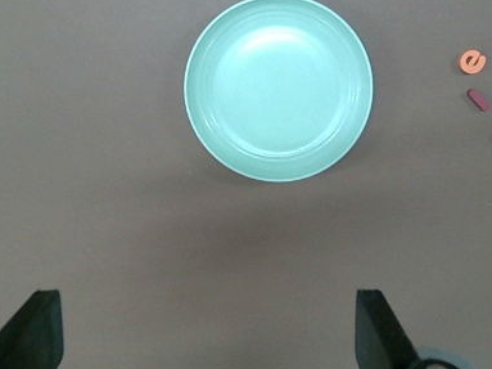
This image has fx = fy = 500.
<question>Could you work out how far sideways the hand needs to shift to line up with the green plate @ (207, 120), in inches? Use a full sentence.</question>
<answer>To line the gripper up with the green plate @ (207, 120), it needs to move 1.1 in left.</answer>
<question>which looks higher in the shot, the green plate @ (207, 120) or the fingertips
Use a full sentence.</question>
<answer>The green plate @ (207, 120) is higher in the shot.</answer>
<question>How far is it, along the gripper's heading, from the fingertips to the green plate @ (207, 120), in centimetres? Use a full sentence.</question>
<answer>To be level with the green plate @ (207, 120), the gripper must still advance 37.8 cm.</answer>
